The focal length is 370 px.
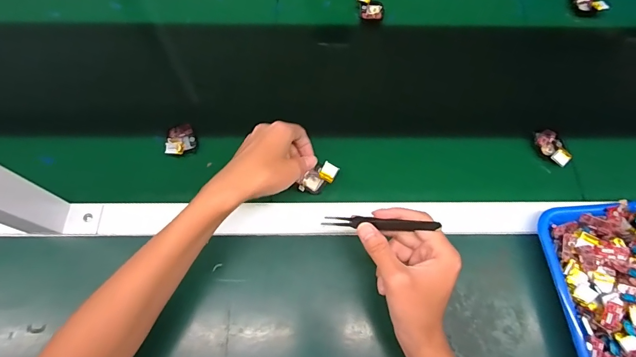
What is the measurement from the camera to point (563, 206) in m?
0.452

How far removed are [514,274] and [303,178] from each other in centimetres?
27.5

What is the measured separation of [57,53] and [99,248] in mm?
370

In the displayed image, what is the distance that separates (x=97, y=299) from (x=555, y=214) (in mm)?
494

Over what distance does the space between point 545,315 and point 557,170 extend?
0.645 feet

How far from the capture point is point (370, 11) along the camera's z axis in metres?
0.587

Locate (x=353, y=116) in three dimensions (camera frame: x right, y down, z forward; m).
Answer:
(0.064, -0.110, 0.653)

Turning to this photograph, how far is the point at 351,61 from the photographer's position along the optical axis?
0.607 meters

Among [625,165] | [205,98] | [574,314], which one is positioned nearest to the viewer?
[574,314]

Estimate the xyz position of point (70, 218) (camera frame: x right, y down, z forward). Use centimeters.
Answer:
(-29.9, 4.9, 44.2)

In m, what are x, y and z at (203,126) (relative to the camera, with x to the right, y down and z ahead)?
(-0.246, -0.112, 0.788)

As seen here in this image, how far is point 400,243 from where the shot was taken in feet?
1.251

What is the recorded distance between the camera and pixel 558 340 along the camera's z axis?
15.55 inches

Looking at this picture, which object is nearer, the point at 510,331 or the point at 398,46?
the point at 510,331

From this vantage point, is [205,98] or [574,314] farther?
[205,98]

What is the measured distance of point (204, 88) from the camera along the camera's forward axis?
2.457 feet

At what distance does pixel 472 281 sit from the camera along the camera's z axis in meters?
0.426

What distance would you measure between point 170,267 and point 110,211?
17.6 cm

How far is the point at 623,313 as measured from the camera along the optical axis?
39.6 centimetres

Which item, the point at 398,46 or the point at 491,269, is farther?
the point at 398,46

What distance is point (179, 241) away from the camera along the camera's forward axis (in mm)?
335

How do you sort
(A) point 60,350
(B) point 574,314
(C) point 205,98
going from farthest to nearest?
(C) point 205,98 → (B) point 574,314 → (A) point 60,350

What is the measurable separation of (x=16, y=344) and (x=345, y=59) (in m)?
0.570
